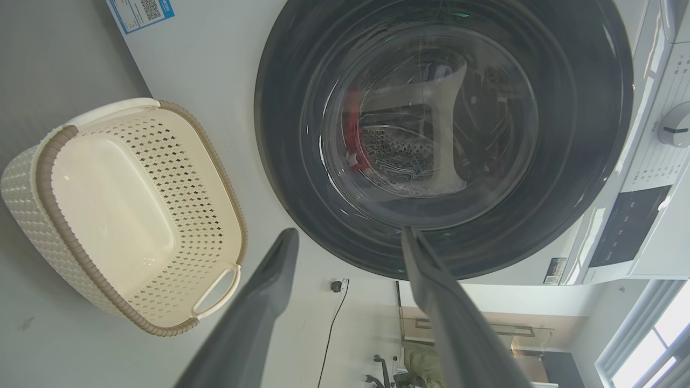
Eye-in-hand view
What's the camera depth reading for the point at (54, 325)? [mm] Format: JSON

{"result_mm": 311}

